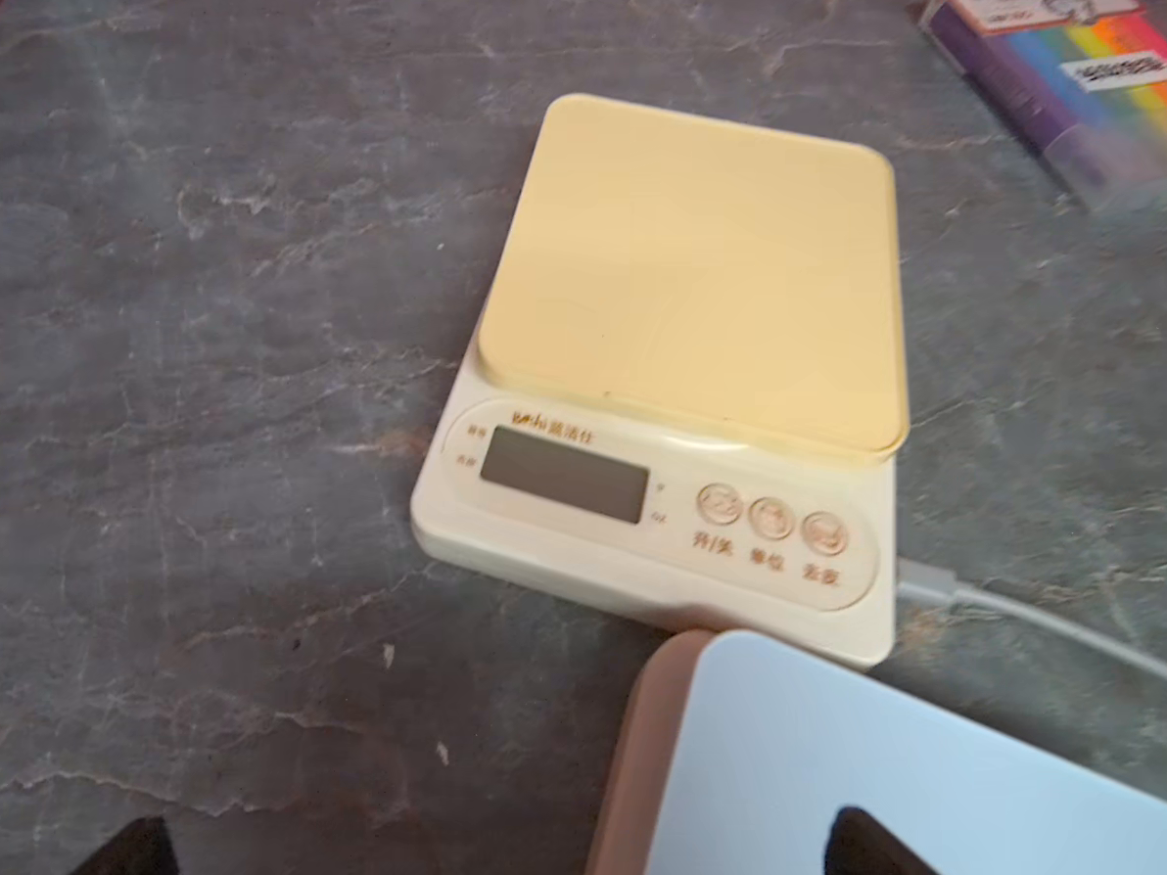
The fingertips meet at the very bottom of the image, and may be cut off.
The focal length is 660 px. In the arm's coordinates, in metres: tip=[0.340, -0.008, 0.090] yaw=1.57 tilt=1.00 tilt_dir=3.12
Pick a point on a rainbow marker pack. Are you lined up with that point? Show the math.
Rainbow marker pack: at (1109, 94)
Where the gripper would land if it went straight down: (489, 861)
Gap right in the picture ≈ 0.270 m
Gap up in the picture ≈ 0.274 m
Picture right, in the arm's axes = (cos(yaw), sin(yaw)) = (cos(1.57), sin(1.57)) = (0.001, 1.000)
Picture up, in the arm's axes = (-sin(yaw), cos(yaw)) = (-1.000, 0.001)
Move = gap right × picture right + gap up × picture up = 0.270 × (0.001, 1.000) + 0.274 × (-1.000, 0.001) = (-0.274, 0.270) m
New position = tip + move = (0.340, -0.008) + (-0.274, 0.270) = (0.066, 0.262) m
Length of the move = √((-0.274)² + 0.270²) = 0.385 m
Lined up (within 0.02 m)? 0.385 ≥ 0.02, so no
